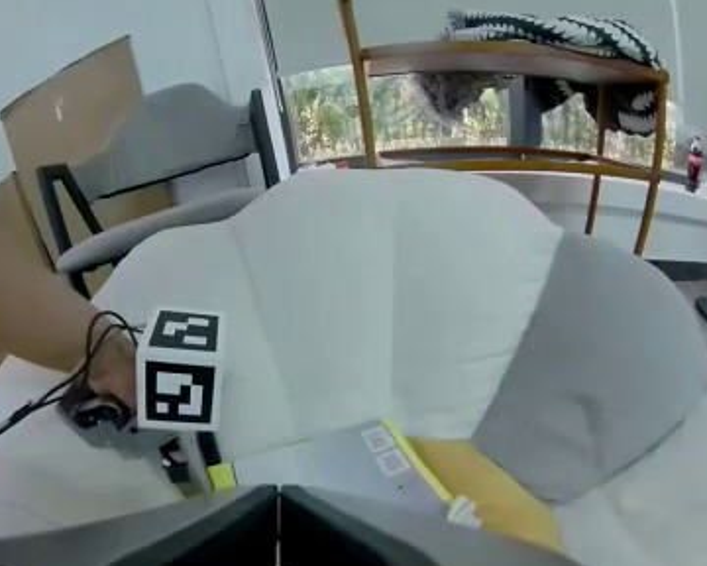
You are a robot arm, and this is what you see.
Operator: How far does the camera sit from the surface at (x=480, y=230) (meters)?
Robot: 0.398 meters.
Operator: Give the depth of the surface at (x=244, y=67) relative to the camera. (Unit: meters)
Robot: 0.716 meters.
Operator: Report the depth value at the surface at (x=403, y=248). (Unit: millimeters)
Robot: 401 millimeters.
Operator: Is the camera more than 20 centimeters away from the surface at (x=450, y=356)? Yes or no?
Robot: Yes.
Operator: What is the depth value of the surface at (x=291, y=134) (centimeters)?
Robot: 102.9 centimeters.
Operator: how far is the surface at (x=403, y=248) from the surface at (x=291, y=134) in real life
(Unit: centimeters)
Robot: 84.1 centimeters.
